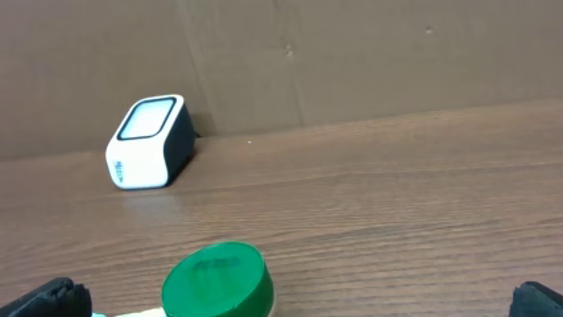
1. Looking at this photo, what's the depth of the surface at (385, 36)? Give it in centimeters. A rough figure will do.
~56 centimeters.
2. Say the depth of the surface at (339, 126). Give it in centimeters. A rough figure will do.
~63 centimeters.
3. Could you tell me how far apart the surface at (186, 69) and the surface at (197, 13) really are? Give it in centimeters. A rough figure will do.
~9 centimeters.
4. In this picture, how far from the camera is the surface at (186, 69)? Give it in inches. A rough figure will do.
~26 inches.
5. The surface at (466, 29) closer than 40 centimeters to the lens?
No.
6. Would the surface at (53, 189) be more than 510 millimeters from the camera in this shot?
Yes.
